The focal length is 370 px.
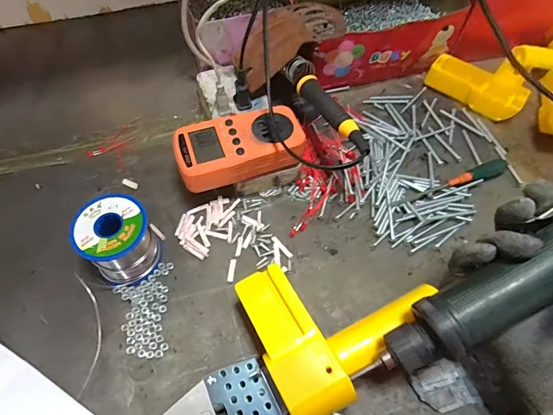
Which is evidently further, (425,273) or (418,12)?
(418,12)

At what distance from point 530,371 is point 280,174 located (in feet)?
0.838

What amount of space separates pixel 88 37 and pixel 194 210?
369 mm

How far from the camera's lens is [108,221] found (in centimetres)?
31.2

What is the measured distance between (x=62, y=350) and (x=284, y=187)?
26.8cm

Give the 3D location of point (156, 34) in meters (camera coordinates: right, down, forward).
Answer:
(-0.187, -0.270, 0.556)

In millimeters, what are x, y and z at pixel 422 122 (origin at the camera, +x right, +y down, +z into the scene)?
(179, -105, 475)

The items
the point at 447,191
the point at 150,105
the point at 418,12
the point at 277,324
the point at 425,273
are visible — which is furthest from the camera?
the point at 418,12

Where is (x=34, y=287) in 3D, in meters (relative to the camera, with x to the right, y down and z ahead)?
(-0.236, 0.078, 0.336)

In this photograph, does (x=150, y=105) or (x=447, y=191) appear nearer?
(x=447, y=191)

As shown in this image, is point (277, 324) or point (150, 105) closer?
point (277, 324)

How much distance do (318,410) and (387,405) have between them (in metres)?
0.078

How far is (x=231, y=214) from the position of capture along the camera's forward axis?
1.279ft

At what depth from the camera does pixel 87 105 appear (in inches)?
18.78

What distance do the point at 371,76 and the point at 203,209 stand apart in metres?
0.296

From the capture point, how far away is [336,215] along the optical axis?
39.8cm

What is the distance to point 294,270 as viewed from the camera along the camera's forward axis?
0.361 m

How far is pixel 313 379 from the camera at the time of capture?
26.3cm

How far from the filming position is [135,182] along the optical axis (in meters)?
0.408

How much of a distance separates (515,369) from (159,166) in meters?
0.375

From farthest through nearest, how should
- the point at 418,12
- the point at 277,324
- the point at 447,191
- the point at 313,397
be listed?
the point at 418,12, the point at 447,191, the point at 277,324, the point at 313,397

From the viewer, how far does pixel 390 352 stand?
0.841 feet

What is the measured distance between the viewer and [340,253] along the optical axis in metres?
0.375
